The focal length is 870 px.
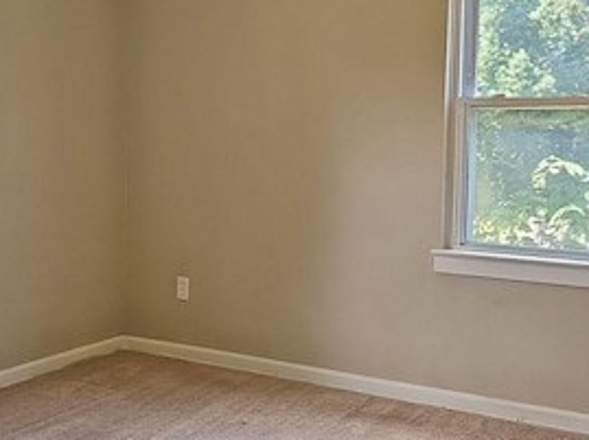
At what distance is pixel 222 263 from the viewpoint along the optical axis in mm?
4693

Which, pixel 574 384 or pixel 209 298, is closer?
pixel 574 384

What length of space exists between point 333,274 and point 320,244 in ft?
0.55

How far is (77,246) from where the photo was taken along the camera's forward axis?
182 inches

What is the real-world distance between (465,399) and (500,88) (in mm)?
1430

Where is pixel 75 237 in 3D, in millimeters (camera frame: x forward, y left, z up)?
(4613, 1196, -95)

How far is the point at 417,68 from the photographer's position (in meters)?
4.11

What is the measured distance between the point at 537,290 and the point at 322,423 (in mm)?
1109

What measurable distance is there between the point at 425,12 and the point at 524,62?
1.64 ft

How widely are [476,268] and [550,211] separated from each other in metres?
0.41

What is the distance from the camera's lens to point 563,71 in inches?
152

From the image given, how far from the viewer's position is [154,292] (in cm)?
493

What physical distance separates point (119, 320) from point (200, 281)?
62 centimetres

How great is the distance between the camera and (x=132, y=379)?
14.4 feet

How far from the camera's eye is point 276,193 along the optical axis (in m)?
4.52

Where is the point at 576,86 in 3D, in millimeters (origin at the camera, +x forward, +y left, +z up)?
(3848, -1185, 570)

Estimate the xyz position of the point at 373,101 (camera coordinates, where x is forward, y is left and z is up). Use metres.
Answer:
(4.23, -0.37, 0.57)

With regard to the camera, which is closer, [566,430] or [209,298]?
[566,430]

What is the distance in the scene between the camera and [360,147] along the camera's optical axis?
14.0 feet

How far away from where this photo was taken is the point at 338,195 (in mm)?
4353
